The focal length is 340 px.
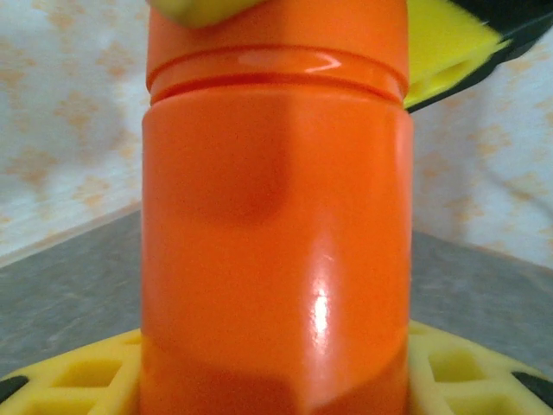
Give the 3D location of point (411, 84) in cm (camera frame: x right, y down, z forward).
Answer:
(3.6, -3.2, 8.7)

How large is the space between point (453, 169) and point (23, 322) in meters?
0.629

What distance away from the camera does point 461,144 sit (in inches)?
21.80

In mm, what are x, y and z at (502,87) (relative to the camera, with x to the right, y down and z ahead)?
(342, -179, 500)

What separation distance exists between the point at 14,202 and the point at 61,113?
0.132 metres

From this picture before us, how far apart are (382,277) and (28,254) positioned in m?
0.504

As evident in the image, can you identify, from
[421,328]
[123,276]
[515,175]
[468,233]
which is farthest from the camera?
[468,233]

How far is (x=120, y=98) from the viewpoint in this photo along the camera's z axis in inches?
20.51

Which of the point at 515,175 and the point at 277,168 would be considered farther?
the point at 515,175

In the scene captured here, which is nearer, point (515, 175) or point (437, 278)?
point (437, 278)

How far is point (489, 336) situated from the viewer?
1.215 feet

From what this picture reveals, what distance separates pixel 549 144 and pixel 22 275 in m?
0.729

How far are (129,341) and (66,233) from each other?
50.4cm

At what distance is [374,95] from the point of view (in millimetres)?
54

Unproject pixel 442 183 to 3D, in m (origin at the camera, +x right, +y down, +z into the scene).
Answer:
(0.297, -0.043, 0.590)

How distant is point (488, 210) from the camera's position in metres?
0.566

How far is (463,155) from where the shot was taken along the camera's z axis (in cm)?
55.8

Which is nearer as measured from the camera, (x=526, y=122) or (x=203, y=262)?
(x=203, y=262)

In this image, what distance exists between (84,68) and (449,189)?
60.1 centimetres

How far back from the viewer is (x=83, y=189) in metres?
0.512

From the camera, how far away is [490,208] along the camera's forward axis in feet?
1.847

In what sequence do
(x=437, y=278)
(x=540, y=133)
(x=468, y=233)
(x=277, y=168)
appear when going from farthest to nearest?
(x=468, y=233), (x=540, y=133), (x=437, y=278), (x=277, y=168)

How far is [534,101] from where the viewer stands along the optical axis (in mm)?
486
